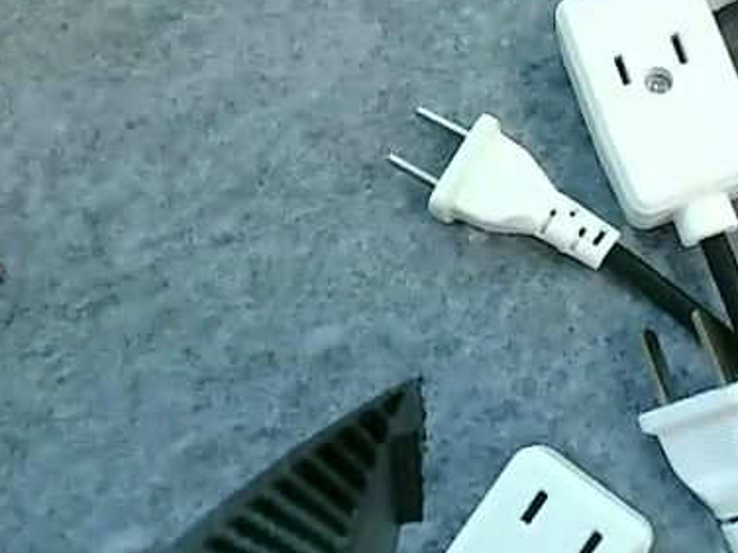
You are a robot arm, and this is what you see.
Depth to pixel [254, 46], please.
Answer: The camera is 21.6 cm from pixel [254, 46].
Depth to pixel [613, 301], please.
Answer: Roughly 18.0 cm from the viewpoint.
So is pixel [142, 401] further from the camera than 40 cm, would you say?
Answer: no
